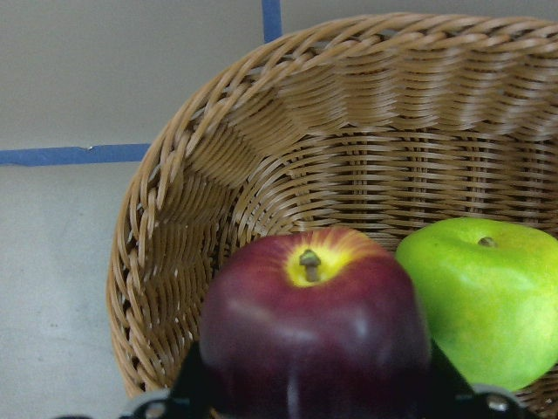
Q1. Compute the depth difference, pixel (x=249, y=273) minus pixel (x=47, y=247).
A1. Approximately -10.2 centimetres.

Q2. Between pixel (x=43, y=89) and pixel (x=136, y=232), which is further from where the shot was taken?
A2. It's pixel (x=43, y=89).

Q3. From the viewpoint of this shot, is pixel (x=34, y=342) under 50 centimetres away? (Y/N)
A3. Y

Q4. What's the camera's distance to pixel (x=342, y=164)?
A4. About 22.7 centimetres from the camera.

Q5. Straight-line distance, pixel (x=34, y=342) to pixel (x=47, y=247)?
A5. They're about 6.2 centimetres apart.

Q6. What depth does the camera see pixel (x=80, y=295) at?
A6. 24.4 centimetres, roughly.

